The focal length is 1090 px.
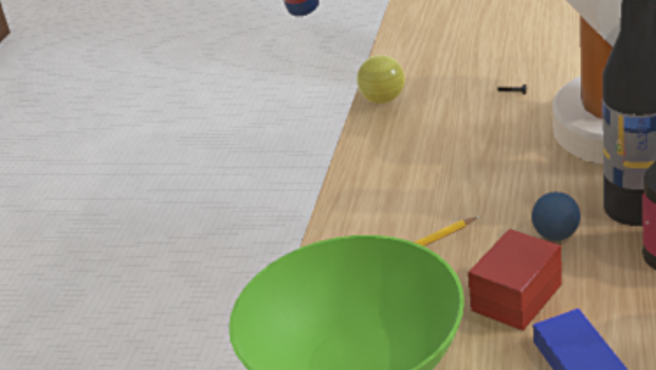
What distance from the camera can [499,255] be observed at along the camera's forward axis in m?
0.865

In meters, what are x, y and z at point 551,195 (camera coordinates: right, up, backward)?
(0.191, -0.010, -0.918)

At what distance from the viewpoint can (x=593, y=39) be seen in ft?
3.206

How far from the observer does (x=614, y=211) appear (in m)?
0.939

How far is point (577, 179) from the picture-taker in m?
1.003

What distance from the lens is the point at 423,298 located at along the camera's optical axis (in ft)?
2.833

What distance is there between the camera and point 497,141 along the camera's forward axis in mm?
1076

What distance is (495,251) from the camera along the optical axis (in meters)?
0.870

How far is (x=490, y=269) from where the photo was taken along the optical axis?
85.3 centimetres

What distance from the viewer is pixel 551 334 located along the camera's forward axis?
0.814 m
